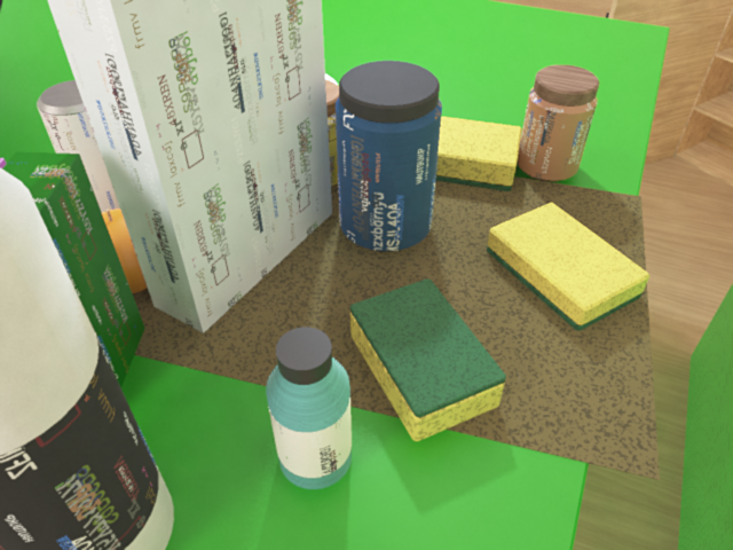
- Guess how far the sponge at pixel (478,154) is from the lens. No need to be exact. Reply in plain English.
- Roughly 61 centimeters.
- Between the spot at (190,180) and the bottle at pixel (309,409), which is nearer the lens? Reply in plain English.
- The bottle at pixel (309,409) sits closer.
- Less than 10 centimeters from the camera: is that where the spot at (478,539) is? Return a boolean.
- False
- Of the spot at (242,56) and the spot at (194,313), which lies nearer to the camera? Reply in plain English.
- The spot at (242,56).
- What's the depth to the spot at (682,180)? No need to be exact. Reply in plain English.
- That's 177 centimeters.
- Tell me how far into the scene the spot at (124,419) sits, measured from the camera. No need to be exact. Reply in plain English.
- I'd say 30 centimeters.
